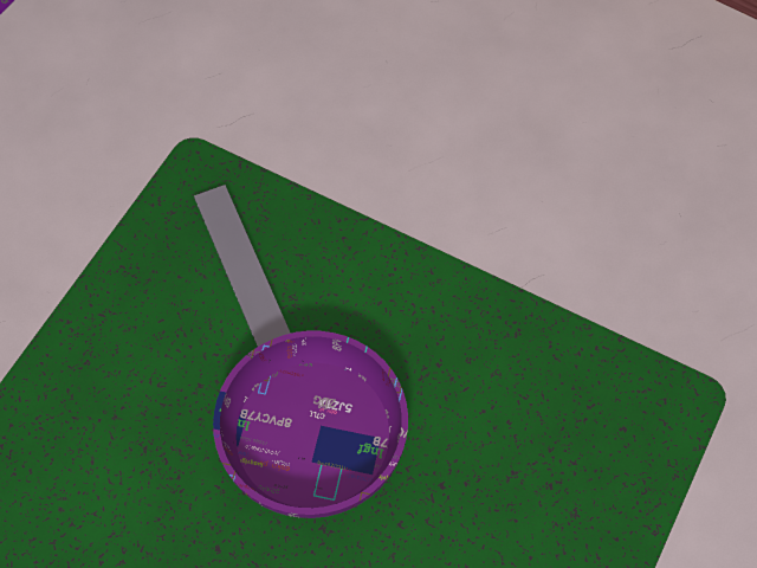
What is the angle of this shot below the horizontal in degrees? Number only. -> 63
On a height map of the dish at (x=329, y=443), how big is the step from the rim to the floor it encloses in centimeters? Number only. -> 2
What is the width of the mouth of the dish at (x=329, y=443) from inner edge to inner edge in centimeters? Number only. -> 10
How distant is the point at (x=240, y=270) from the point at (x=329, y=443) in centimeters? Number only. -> 12
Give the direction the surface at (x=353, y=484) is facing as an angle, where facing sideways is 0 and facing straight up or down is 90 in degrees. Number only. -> 90
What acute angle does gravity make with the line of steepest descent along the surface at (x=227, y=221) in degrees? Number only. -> 90
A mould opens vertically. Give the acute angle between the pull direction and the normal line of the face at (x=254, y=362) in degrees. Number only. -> 79
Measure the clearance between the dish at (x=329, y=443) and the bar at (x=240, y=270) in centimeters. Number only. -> 1
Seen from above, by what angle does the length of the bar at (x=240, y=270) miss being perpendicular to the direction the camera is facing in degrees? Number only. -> 66
